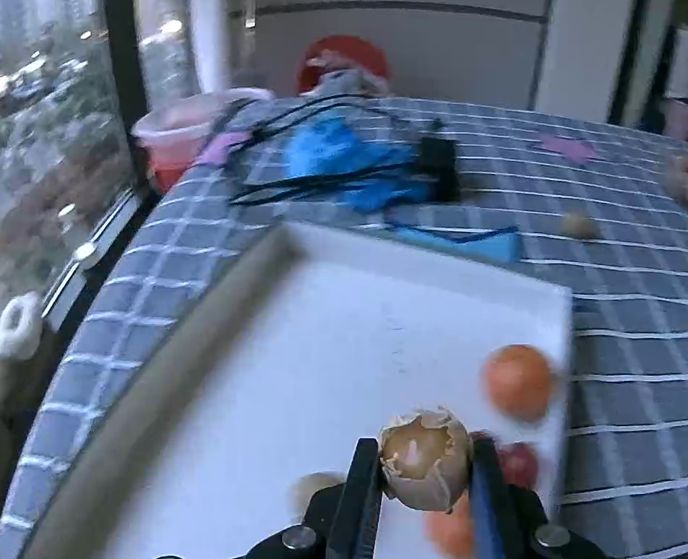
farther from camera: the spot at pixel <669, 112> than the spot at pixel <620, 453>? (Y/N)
Y

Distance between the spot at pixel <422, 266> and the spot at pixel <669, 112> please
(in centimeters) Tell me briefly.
I get 174.2 cm.

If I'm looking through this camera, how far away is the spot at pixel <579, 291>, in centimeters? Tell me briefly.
Roughly 29.5 cm.

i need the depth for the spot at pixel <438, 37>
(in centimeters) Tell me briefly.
About 140.1 cm.

